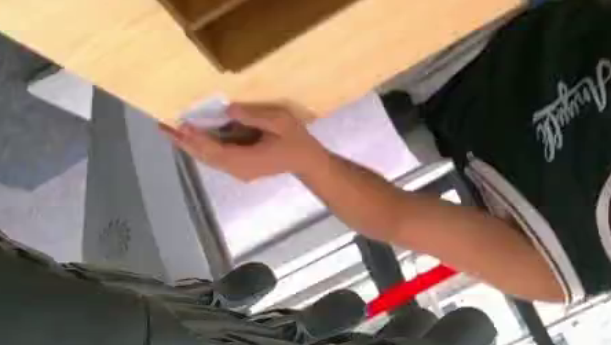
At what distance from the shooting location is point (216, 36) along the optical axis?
0.328 meters

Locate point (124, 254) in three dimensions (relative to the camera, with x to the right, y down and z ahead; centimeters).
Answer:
(-42.7, 19.6, 144.4)

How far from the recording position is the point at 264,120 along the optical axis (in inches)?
25.87

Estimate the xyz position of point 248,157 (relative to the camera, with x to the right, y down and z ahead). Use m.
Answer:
(-0.063, -0.017, 0.676)

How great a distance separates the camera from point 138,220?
145.1 cm

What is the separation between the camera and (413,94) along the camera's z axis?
1.081m

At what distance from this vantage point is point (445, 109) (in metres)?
1.025

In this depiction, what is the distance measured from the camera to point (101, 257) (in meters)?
1.474

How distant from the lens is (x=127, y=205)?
1.478 metres

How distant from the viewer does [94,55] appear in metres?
0.485

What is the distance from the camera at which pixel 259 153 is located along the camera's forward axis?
0.676m

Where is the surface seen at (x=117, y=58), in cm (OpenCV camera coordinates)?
(-15.4, -9.5, 50.0)
